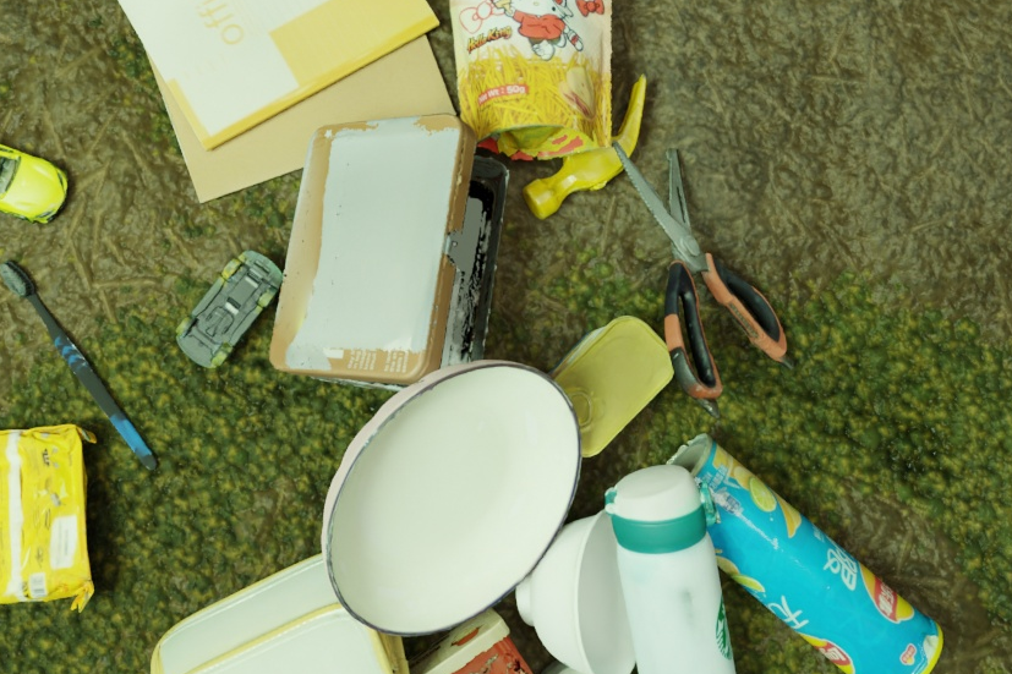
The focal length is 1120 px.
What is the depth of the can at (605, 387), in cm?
80.4
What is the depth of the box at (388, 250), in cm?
76.7
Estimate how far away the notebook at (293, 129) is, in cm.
86.3
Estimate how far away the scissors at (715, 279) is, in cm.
81.4
